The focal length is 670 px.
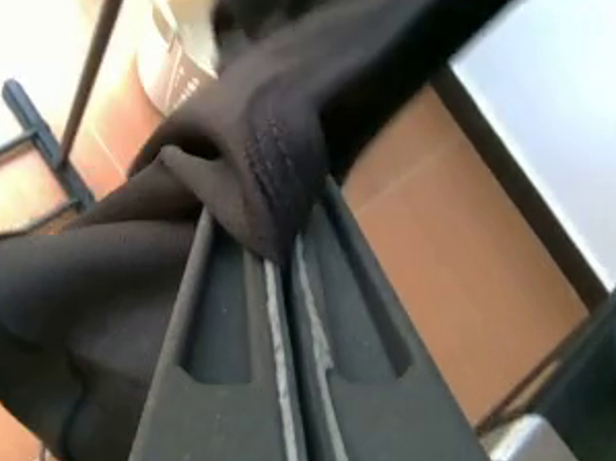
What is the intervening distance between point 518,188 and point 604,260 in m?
0.268

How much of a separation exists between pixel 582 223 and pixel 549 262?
15.6 centimetres

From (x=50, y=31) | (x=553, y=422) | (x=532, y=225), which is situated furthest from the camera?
(x=532, y=225)

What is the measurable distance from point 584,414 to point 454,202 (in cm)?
123.8

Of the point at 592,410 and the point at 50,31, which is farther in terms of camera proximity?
the point at 50,31

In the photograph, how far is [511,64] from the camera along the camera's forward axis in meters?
1.630

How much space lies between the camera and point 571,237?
177.4cm

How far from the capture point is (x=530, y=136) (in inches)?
67.39

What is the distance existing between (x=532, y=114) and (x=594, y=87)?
175 mm

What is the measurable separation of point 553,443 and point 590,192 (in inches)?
49.86

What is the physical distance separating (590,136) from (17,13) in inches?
51.19

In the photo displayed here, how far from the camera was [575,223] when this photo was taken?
69.26 inches

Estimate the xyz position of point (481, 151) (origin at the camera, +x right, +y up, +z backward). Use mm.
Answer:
(447, 211, -1829)

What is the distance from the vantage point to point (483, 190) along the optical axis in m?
1.813

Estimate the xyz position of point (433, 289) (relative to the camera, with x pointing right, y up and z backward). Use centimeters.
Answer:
(29.6, -13.9, -167.4)

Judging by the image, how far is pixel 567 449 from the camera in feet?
1.754

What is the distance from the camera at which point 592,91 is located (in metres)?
1.524

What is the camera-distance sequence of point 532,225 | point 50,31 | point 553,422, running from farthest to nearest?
point 532,225, point 50,31, point 553,422

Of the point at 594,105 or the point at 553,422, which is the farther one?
the point at 594,105

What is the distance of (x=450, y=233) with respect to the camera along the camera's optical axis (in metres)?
1.734

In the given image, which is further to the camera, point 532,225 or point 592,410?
point 532,225

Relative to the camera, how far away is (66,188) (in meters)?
1.315

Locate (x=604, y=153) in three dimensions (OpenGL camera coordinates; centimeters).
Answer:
(65.6, 17.5, -159.0)
